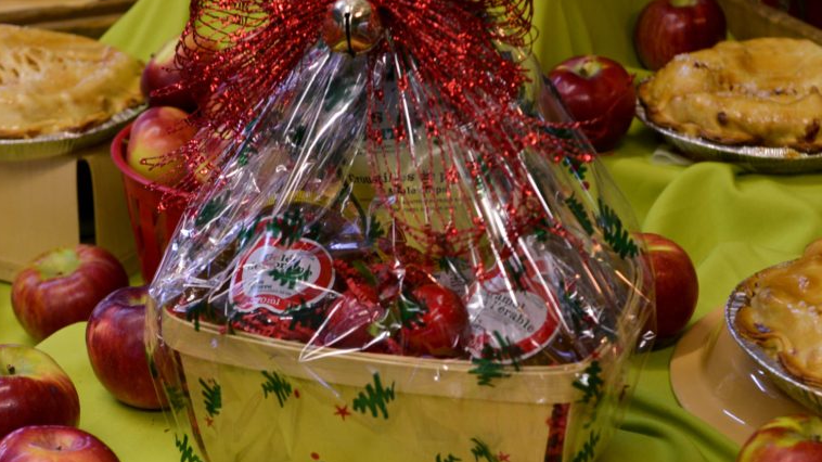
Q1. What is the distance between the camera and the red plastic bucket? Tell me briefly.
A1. Estimated at 1.42 m.

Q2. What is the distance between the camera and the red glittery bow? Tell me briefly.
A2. Estimated at 1.09 m.

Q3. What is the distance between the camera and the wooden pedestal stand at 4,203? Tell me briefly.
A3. Estimated at 1.65 m.

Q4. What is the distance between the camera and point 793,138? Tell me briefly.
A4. Estimated at 1.47 m.

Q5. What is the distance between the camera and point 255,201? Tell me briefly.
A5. Estimated at 1.14 m.

